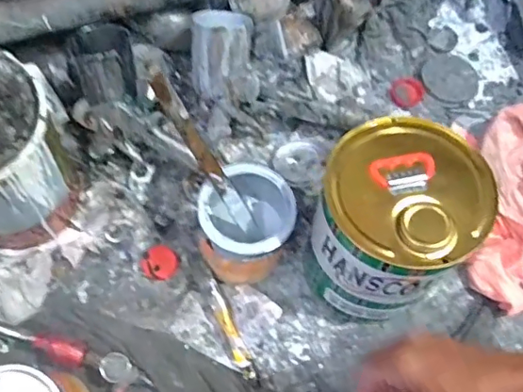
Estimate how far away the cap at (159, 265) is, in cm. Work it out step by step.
Endpoints: (139, 263), (180, 263)
Physical size ≈ 5.4 cm
Size in the image = 180 - 139 = 41 px
Focal length ≈ 530 px
Distance = focal length · physical size / size in the image = 530 · 5.4 / 41 = 69.8 cm
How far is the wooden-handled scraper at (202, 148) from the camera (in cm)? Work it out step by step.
Endpoints: (153, 71), (254, 236)
Physical size ≈ 21.3 cm
Size in the image = √((254 - 153)² + (236 - 71)²) = 193 px
Distance = focal length · physical size / size in the image = 530 · 21.3 / 193 = 58.5 cm
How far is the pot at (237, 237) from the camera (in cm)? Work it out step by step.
Endpoints: (245, 163), (245, 284)
Physical size ≈ 15.0 cm
Size in the image = 284 - 163 = 121 px
Distance = focal length · physical size / size in the image = 530 · 15.0 / 121 = 65.7 cm
